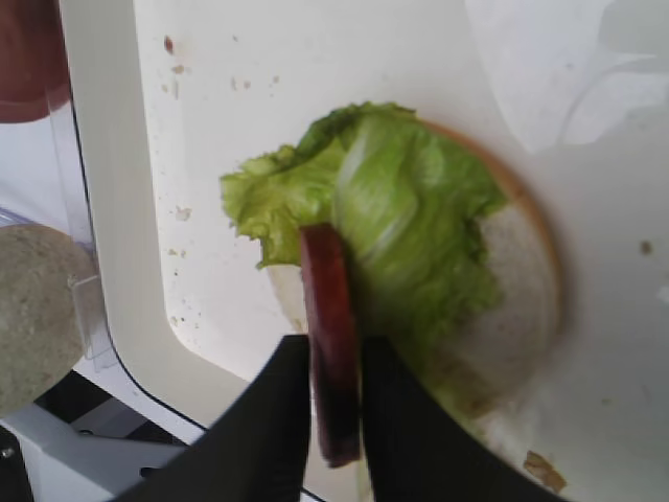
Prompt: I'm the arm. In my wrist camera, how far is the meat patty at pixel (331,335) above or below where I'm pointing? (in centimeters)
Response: 1.8 centimeters up

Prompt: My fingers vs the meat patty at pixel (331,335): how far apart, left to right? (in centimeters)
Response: 0.1 centimeters to the left

